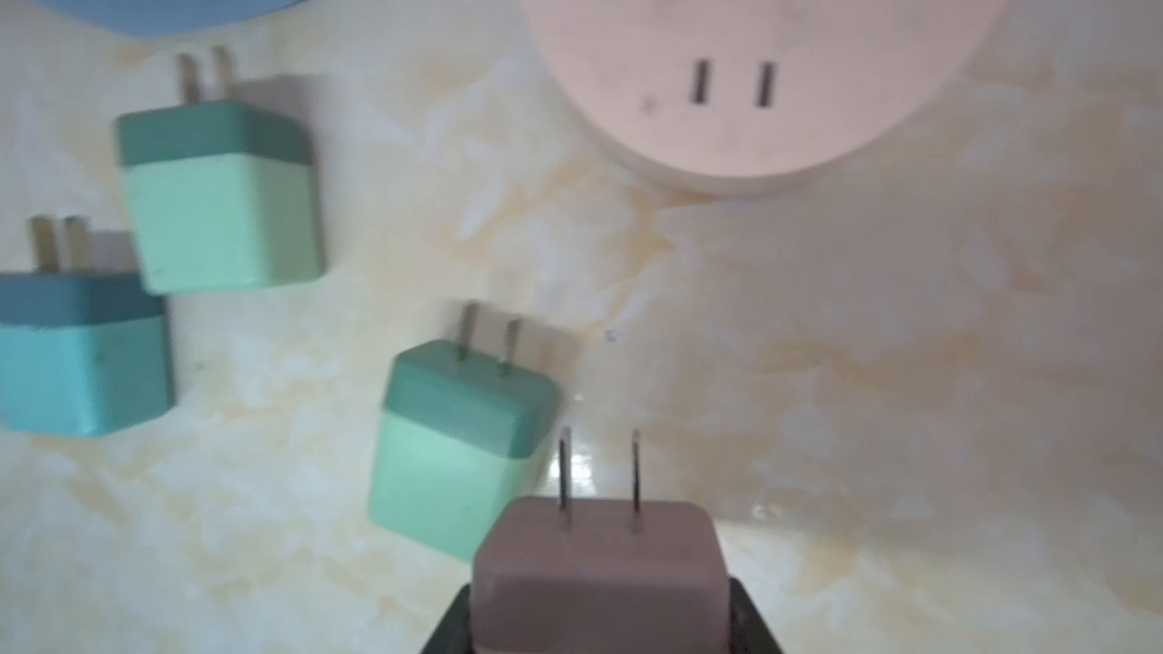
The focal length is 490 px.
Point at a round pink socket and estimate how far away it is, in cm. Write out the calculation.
Pixel: (763, 4)
Edge pixels: (534, 42), (983, 42)
Span in pixels = 983 - 534 = 449 px
True span ≈ 8.6 cm
Depth = focal length * true span / span in pixels = 490 * 8.6 / 449 = 9.4 cm
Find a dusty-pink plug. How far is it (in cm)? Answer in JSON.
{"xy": [597, 620], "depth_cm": 7.3}
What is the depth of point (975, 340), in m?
0.12
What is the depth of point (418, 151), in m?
0.14
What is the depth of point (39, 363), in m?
0.14
